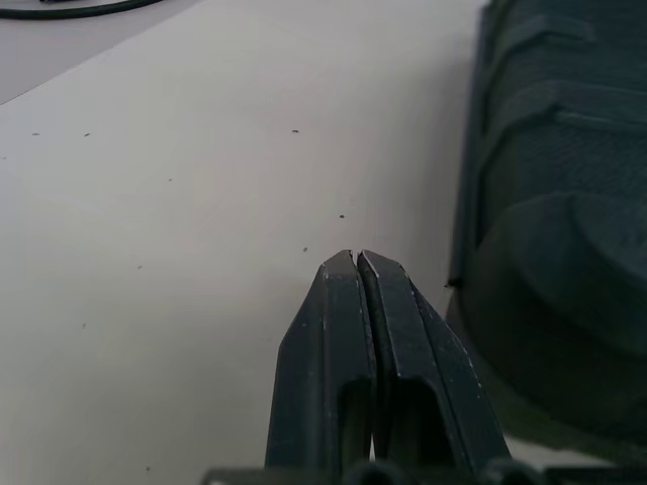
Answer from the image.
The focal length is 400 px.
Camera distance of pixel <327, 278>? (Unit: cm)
7.5 cm.
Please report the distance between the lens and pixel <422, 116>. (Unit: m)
0.208 m.
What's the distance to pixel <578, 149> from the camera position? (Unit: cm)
9.6 cm.
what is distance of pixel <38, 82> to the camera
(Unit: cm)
21.8 cm.
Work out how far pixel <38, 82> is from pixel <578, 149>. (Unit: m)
0.259 m.
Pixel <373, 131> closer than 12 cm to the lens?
No.
